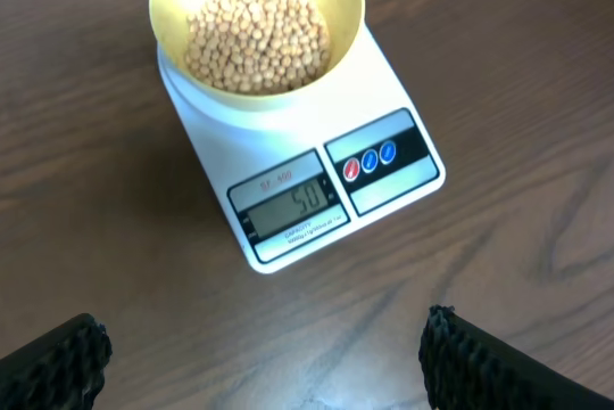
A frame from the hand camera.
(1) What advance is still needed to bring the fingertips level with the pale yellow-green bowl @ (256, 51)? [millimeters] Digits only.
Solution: 181
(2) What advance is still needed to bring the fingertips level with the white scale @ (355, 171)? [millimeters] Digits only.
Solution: 166
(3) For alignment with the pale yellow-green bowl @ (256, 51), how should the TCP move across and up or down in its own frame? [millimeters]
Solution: left by 6 / up by 57
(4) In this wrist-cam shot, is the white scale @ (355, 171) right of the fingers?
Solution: Yep
